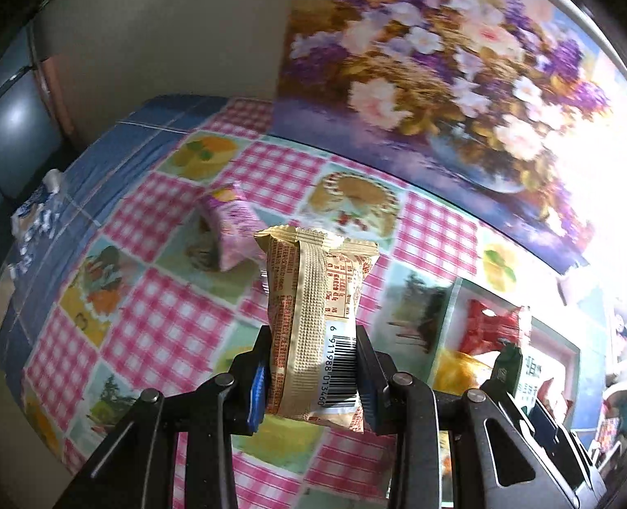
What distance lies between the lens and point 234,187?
0.895 ft

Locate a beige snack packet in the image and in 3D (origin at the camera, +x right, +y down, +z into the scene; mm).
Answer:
(315,323), at (1, 27, 95)

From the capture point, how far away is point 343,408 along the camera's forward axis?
88 millimetres

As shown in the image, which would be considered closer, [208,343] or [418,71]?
[208,343]

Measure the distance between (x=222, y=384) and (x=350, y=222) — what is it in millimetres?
252

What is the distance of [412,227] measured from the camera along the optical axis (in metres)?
0.302

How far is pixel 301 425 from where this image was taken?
18.2 cm

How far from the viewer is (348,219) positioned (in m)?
0.298

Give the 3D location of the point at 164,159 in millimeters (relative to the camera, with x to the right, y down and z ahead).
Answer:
(-245, -161, 341)

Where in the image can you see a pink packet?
(231, 225)

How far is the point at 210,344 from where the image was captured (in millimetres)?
212

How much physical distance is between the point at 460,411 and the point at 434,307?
8.20 inches

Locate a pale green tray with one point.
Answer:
[450,315]

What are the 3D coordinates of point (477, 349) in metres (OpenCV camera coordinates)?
(0.167, 0.094, 0.202)

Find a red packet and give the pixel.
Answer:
[491,327]

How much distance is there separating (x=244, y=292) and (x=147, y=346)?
12.0cm

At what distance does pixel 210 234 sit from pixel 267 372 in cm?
22.3

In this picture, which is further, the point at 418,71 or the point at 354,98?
the point at 354,98

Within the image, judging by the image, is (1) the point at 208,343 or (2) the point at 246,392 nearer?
(2) the point at 246,392

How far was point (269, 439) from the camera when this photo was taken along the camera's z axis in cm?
17.2

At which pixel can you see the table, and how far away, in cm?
[164,331], 21.2 cm

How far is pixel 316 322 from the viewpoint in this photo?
0.095 metres
